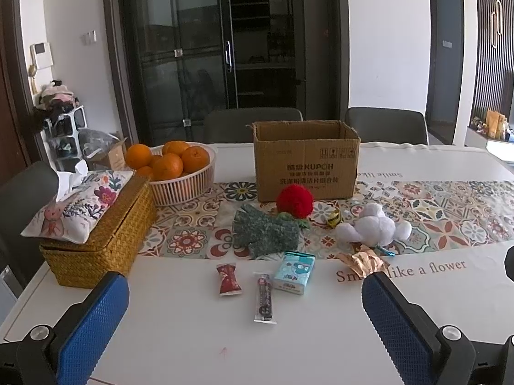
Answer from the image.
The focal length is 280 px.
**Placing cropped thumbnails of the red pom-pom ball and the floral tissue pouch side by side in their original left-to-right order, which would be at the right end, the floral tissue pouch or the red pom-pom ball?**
the red pom-pom ball

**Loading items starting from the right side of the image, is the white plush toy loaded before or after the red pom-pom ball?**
before

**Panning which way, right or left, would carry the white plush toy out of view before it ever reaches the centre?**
left

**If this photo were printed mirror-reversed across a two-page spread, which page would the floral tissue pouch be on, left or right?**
right

